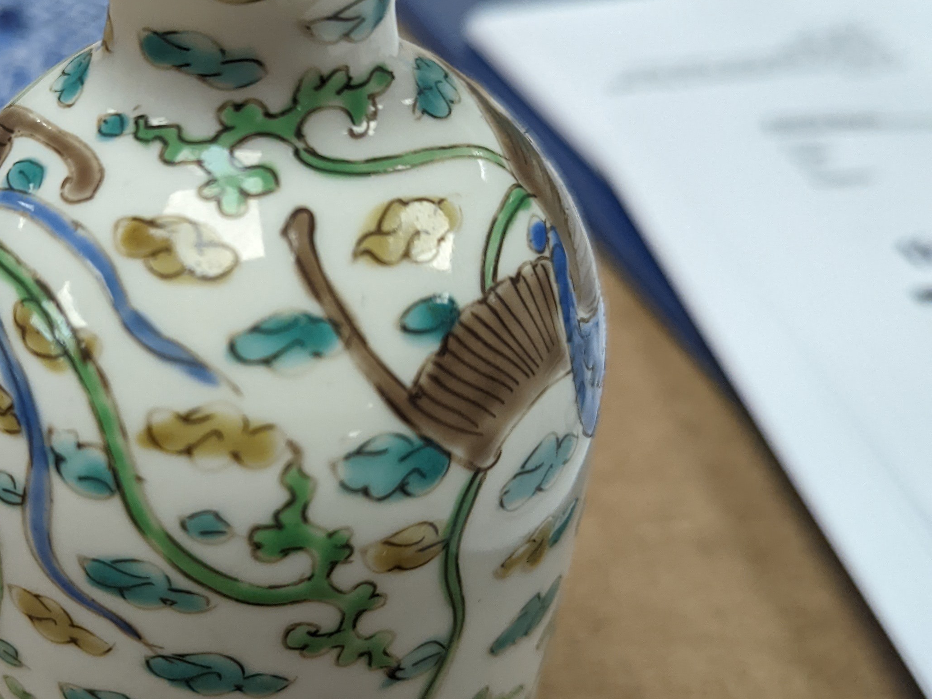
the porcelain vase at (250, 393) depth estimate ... 22.8cm
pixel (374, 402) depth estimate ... 23.0cm
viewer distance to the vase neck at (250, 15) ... 23.6cm
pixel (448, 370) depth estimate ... 23.3cm
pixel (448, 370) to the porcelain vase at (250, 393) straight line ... 2.4cm
